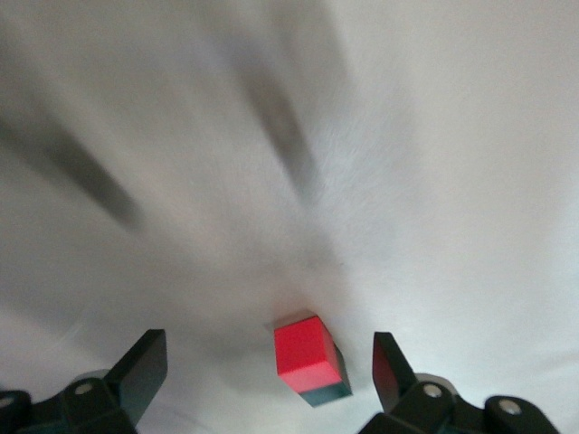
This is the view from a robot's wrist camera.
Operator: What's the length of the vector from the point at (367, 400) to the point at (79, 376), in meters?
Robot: 0.268 m
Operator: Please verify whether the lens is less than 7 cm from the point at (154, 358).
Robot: no
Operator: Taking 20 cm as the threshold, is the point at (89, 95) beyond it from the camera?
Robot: no
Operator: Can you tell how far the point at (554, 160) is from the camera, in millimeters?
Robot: 181 mm
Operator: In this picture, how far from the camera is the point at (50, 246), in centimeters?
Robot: 17.3 cm
